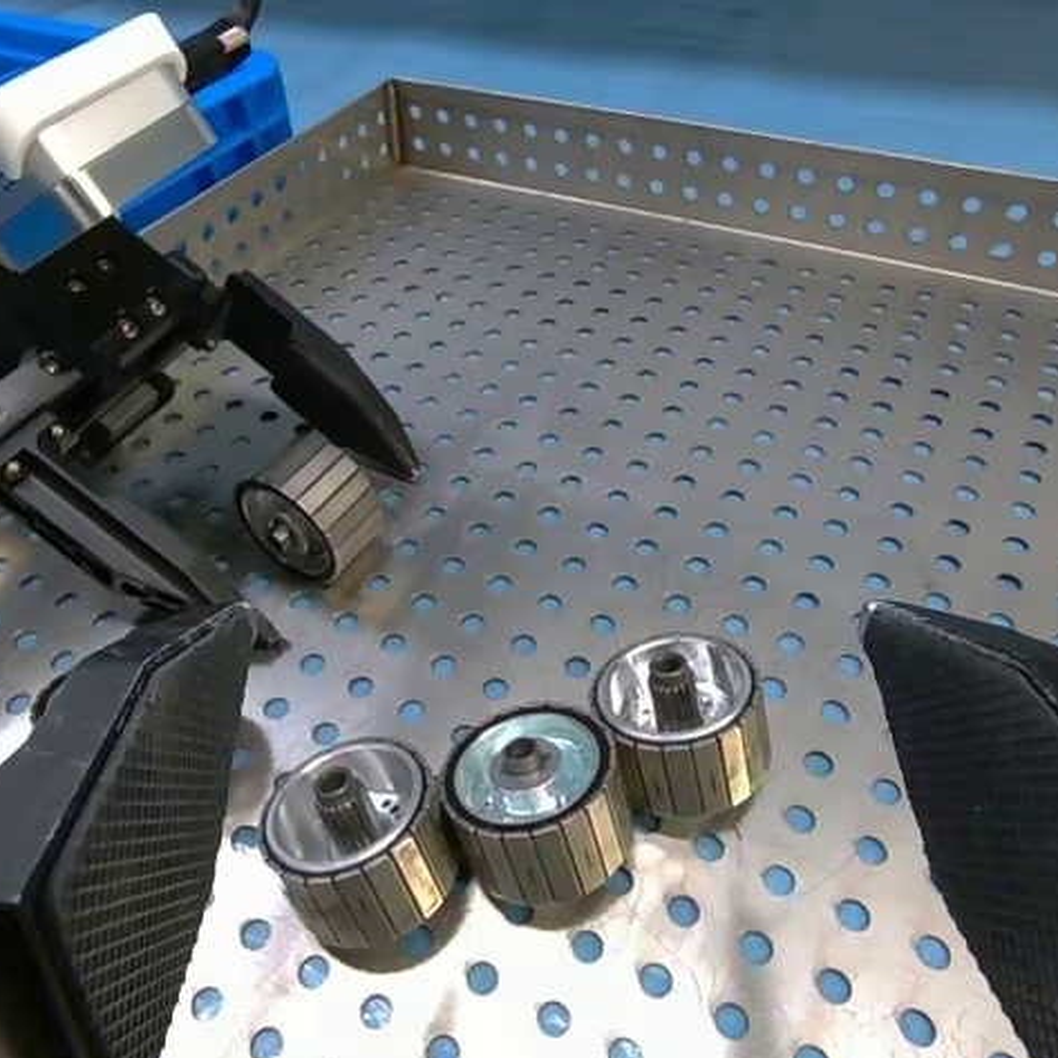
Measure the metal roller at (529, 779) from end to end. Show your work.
Actual size ≈ 3.9 cm
Opposite edges: (512, 709), (560, 903)
Size in pixels = √((560 − 512)² + (903 − 709)²) = 200 px
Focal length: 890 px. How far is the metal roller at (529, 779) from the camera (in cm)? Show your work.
Depth = focal length × actual size / size in pixels = 890 × 3.9 / 200 = 17.4 cm
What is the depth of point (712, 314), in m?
0.322
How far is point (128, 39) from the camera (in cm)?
17.0
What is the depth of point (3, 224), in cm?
18.1
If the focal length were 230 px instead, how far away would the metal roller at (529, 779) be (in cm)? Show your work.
Depth = focal length × actual size / size in pixels = 230 × 3.9 / 200 = 4.5 cm
